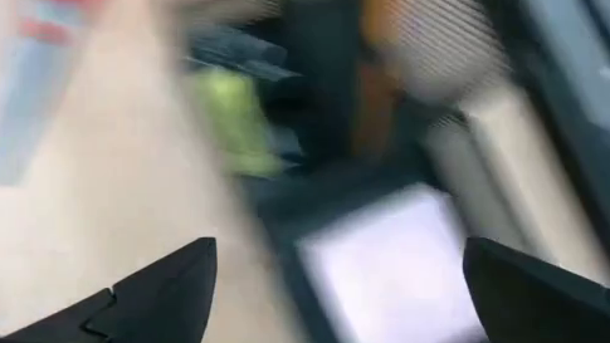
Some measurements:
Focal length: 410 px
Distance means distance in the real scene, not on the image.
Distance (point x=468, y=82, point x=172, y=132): 16.9 centimetres
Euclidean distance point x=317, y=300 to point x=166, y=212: 8.6 centimetres
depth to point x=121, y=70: 21.4 centimetres
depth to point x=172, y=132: 21.1 centimetres
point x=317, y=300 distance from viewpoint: 19.7 centimetres
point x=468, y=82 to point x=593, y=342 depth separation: 17.5 centimetres
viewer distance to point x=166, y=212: 20.0 centimetres
